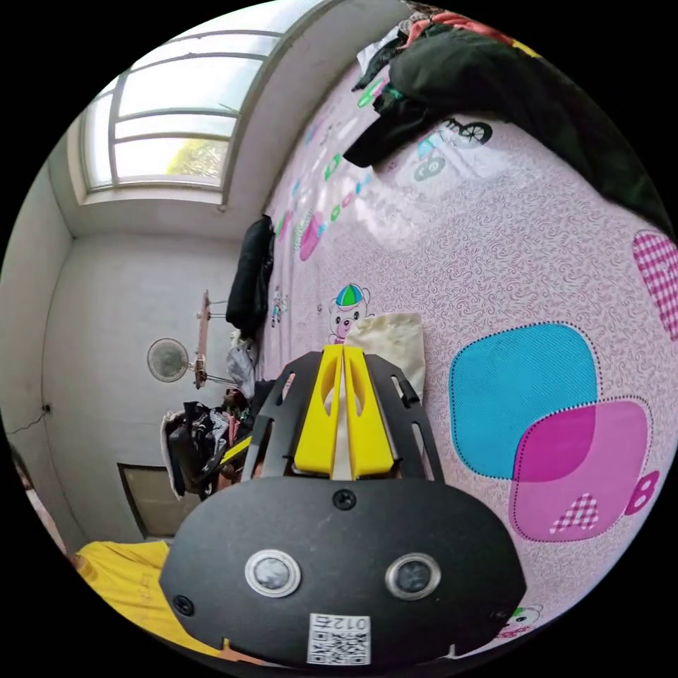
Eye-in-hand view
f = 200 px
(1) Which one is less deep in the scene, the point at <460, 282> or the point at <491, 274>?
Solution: point at <491, 274>
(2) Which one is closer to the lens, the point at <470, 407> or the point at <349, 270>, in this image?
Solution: point at <470, 407>
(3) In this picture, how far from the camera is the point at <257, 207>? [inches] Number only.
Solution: 58.4
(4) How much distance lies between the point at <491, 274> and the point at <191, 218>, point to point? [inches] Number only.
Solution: 91.5
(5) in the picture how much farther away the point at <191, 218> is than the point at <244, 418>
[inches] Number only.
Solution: 20.7
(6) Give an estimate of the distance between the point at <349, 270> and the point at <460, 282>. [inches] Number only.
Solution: 7.6
